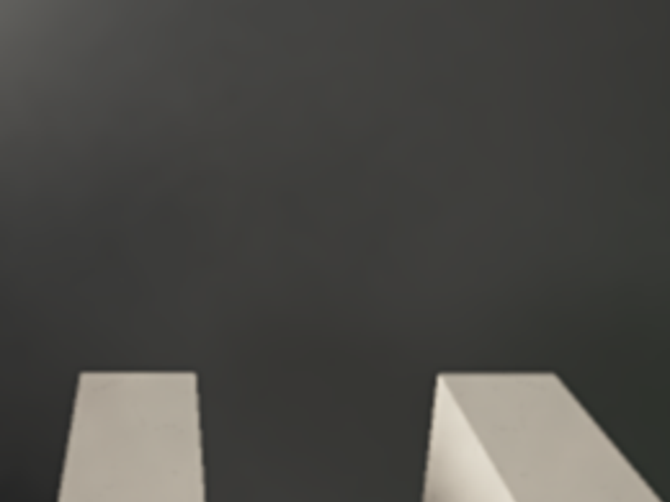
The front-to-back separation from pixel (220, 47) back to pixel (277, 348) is 24 mm.
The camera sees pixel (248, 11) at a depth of 124 mm.
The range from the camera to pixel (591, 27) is 137 mm.
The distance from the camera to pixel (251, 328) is 146 mm.
